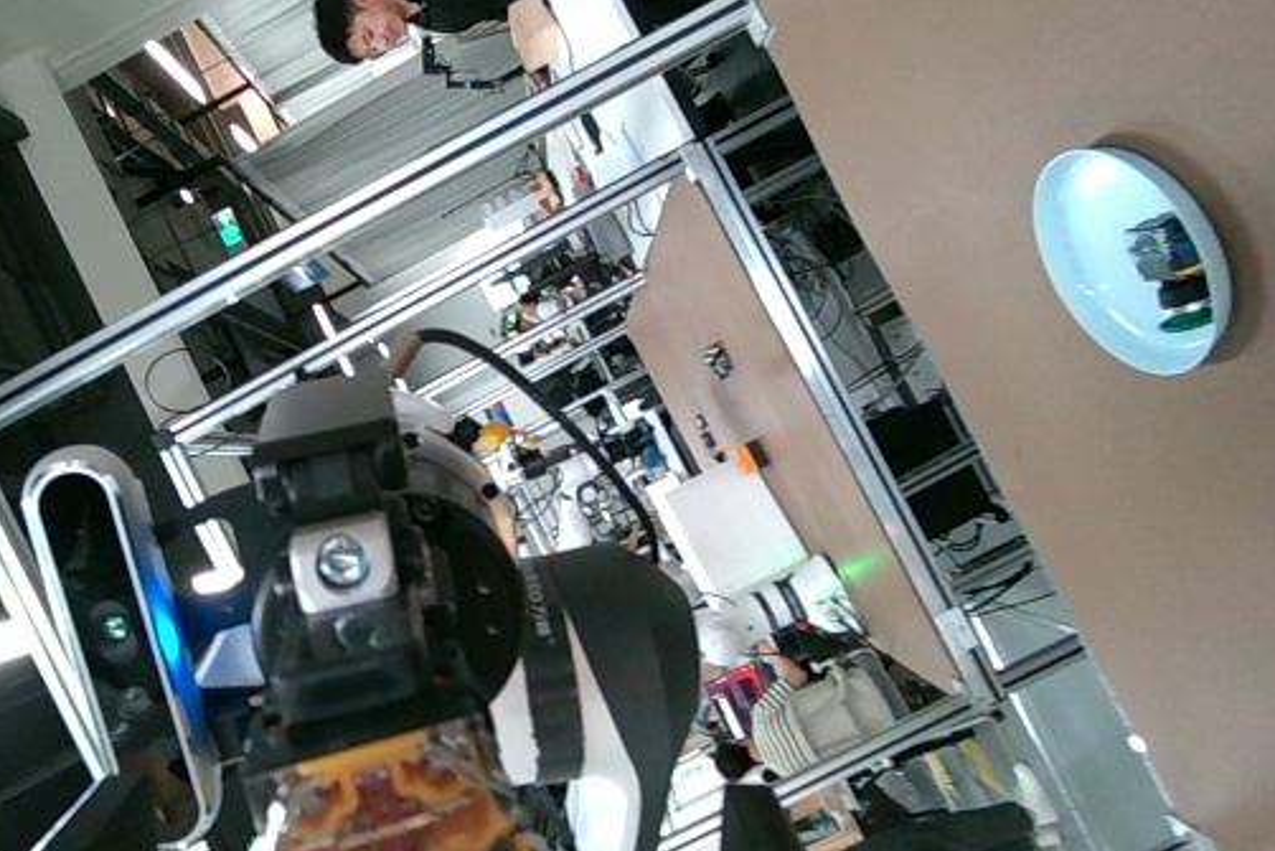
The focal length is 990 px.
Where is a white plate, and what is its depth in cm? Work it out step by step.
Location: (1095, 191)
Opposite edges: (1045, 168), (1215, 339)
Apparent size = √((1215 − 1045)² + (339 − 168)²) = 241 px
True size ≈ 17.9 cm
Distance = focal length × true size / apparent size = 990 × 17.9 / 241 = 73.5 cm
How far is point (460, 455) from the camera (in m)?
0.33
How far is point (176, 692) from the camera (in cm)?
28.1
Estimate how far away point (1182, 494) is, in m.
0.82
